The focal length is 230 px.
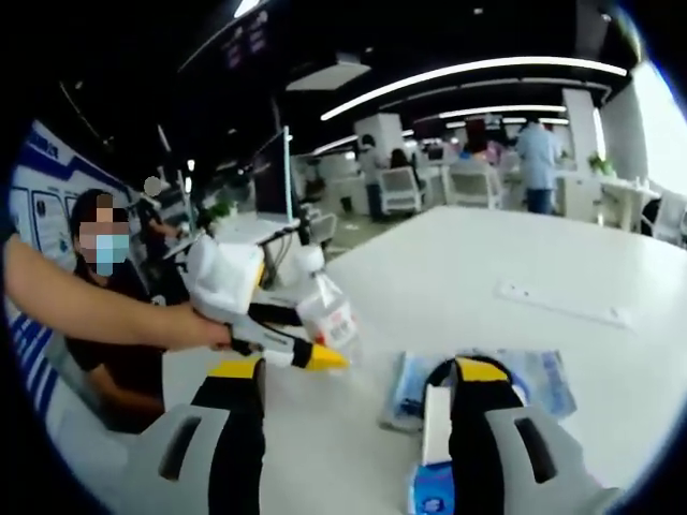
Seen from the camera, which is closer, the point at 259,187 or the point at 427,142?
the point at 259,187

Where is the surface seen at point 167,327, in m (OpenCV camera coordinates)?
(-0.187, 0.067, 0.163)

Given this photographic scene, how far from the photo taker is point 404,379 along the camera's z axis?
0.235 metres

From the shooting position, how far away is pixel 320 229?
2.265 metres

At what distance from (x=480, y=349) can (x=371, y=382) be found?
0.498 feet

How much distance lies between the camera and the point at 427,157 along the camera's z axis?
3.105 metres

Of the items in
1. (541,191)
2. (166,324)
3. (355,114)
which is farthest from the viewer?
(355,114)

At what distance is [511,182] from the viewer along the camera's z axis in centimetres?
228.0

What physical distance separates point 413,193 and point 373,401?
2560mm

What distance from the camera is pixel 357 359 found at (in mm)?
295

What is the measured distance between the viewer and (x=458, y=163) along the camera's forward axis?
2.022 m

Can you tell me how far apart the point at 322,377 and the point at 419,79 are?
4.440 m

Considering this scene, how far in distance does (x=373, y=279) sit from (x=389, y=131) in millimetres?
4807

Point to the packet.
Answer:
[547,382]

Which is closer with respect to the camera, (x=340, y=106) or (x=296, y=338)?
(x=296, y=338)

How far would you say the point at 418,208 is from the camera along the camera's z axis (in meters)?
2.570

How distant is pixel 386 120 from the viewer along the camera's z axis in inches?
165.43

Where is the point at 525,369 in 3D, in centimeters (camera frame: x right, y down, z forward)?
(20.4, 13.1, 19.2)
